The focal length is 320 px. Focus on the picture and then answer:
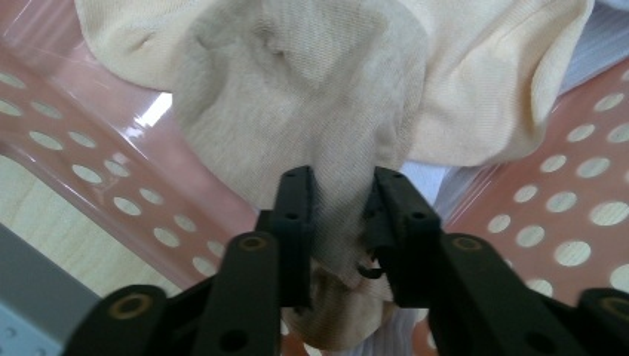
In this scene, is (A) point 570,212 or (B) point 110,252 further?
(B) point 110,252

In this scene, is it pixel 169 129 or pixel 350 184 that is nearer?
pixel 350 184

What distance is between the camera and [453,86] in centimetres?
11.4

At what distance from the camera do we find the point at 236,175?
12.2 cm

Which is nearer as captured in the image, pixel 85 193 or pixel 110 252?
pixel 85 193

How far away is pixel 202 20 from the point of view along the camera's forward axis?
0.119m

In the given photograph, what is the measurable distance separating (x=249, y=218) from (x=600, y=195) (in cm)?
12.2

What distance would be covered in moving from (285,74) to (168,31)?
52mm

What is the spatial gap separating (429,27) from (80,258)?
0.550 ft

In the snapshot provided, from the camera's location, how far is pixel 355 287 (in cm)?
8.5

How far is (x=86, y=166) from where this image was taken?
10.1 centimetres

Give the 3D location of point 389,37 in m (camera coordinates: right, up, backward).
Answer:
(0.023, 0.043, -0.097)

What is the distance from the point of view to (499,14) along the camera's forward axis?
110 millimetres

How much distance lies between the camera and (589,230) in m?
0.093

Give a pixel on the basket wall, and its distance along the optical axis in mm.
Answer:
(564, 200), 106 mm

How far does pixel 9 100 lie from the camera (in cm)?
9.9

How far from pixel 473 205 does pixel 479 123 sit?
3.7 cm

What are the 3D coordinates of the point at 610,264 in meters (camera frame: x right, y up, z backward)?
(0.076, -0.022, -0.082)
